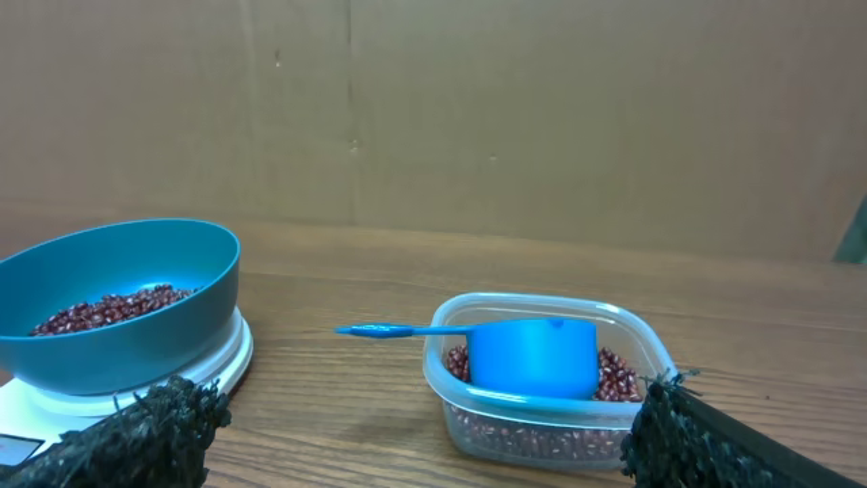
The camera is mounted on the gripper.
Operator: Compute the lateral displacement of the small blue scoop from the center of the fingertips. (in centimeters)
Robot: 6.0 to the right
Operator: Compute the distance between the fingertips and the bowl seen at (122, 258). (in centimeters) Number only.
Robot: 39.3
Operator: How far away from the fingertips is the handle? (in centimeters) Number only.
Robot: 18.4
Operator: What's the camera's distance to the small blue scoop? (in centimeters) Number only.
Robot: 25.7
